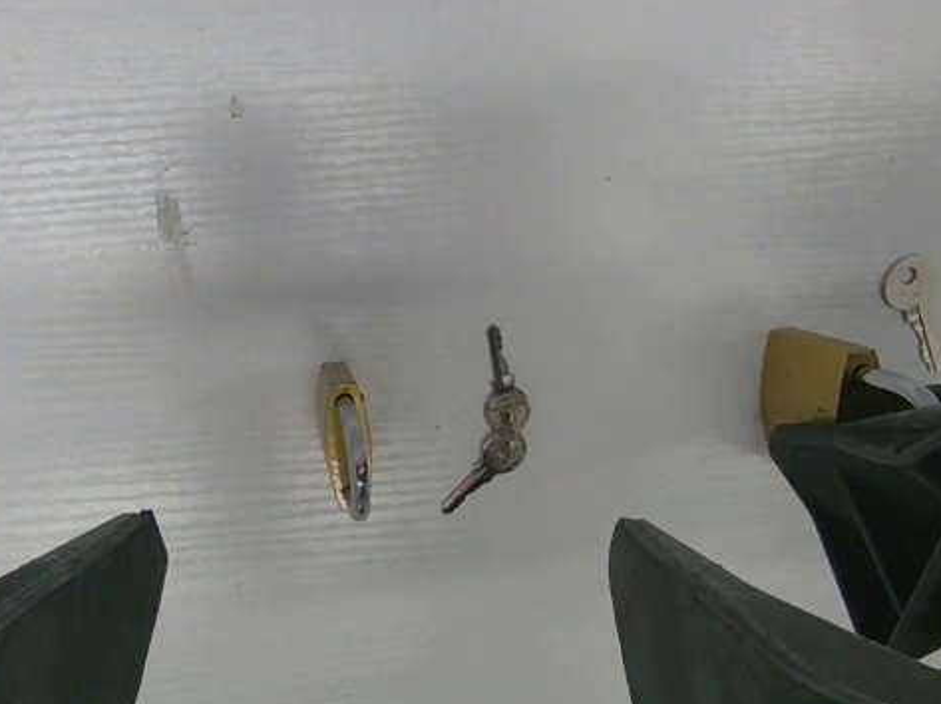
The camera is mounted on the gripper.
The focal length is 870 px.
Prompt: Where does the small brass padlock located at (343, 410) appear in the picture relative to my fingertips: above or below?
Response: Above

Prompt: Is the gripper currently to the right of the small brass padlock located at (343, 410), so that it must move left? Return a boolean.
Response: True

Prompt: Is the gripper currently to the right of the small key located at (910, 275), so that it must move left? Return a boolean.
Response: False

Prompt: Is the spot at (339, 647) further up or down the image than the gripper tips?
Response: Down

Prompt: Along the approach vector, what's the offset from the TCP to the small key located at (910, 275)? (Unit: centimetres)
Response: 14.3

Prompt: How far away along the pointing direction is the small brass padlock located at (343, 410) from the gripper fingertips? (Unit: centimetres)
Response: 7.0

